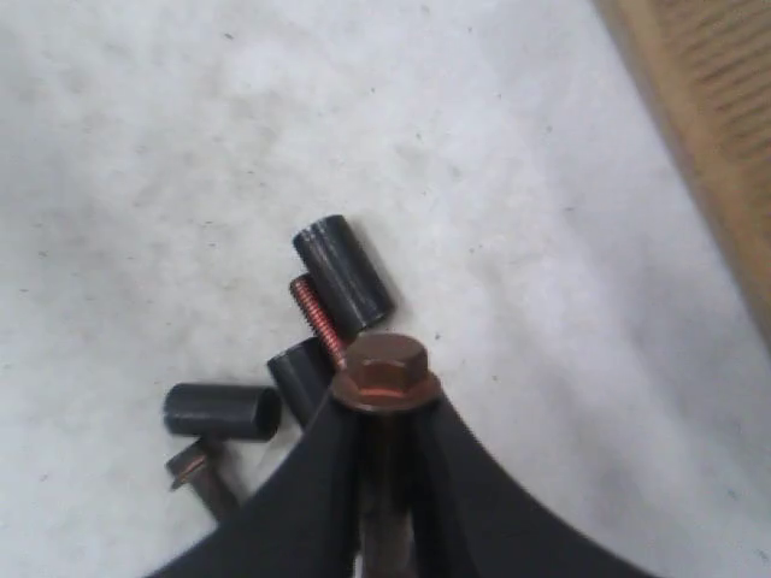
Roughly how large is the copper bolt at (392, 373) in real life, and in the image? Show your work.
True size ~ 1.8 cm
Endpoints: (336, 373), (433, 373)
Apparent size = 433 - 336 = 97 px
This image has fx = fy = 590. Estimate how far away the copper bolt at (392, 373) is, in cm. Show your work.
Depth = focal length * true size / apparent size = 590 * 1.8 / 97 = 10.9 cm
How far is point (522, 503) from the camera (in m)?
0.075
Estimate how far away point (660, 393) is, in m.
0.195
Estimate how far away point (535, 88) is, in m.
0.192
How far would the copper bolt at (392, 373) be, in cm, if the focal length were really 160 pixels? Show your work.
Depth = focal length * true size / apparent size = 160 * 1.8 / 97 = 3.0 cm
